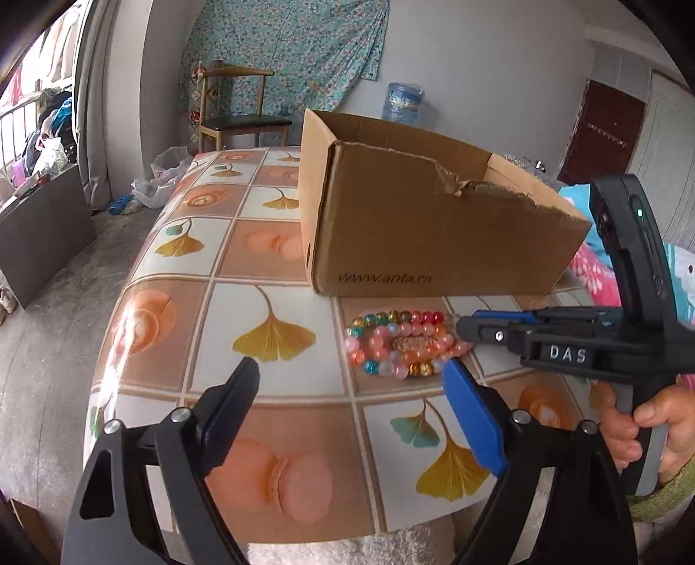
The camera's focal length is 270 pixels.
Question: Work out how far pixel column 282, row 338 is from the camera's viewpoint.
Answer: 0.167 metres.

Question: How far is pixel column 253, row 117 located from pixel column 435, row 324?
Answer: 1.389 metres.

Question: Need depth of pixel column 140, row 154 from the camera.
Answer: 0.970 metres.

Question: Please report the distance between the lens and pixel column 169, row 240.
Answer: 0.215 metres.

Question: Which of pixel column 435, row 324 and pixel column 253, row 117 is at the front, depth-wise?
Answer: Pixel column 435, row 324.

Question: How far does pixel column 377, row 385 sit from pixel column 140, row 154?
Answer: 1.615 metres.

Question: closer to camera: pixel column 287, row 91 or pixel column 377, row 385?
Answer: Pixel column 377, row 385.

Question: How far does pixel column 282, row 338 sit from pixel column 169, row 240?
Answer: 0.162 metres.

